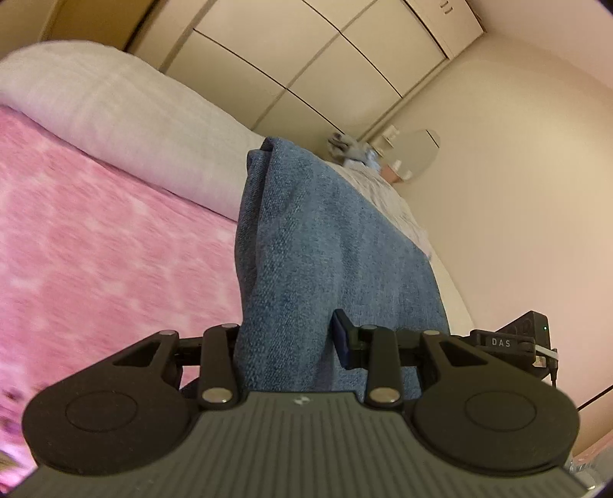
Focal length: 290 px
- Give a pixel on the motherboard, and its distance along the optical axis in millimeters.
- I can't find the motherboard in this picture.
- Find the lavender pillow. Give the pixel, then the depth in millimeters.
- I don't see a lavender pillow.
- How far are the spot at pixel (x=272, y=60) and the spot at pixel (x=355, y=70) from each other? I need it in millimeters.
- 605 mm
